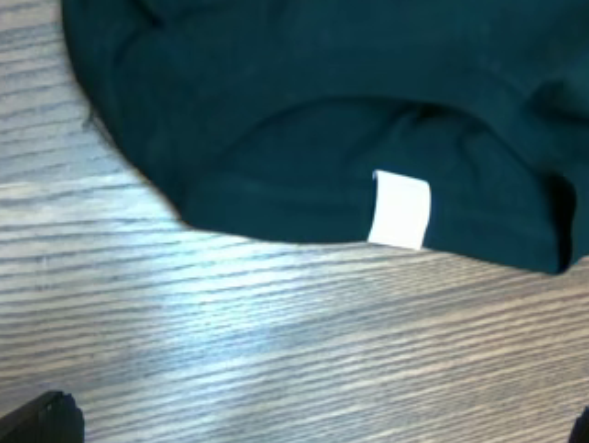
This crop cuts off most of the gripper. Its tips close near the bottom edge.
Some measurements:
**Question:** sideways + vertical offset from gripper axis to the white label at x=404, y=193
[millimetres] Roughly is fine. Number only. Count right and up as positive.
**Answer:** (34, -40)

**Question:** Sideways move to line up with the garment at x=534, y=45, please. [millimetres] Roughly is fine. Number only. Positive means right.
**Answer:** 104

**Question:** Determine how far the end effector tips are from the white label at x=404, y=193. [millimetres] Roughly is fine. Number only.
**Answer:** 188

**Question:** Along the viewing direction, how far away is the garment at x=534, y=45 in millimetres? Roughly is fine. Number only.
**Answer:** 301

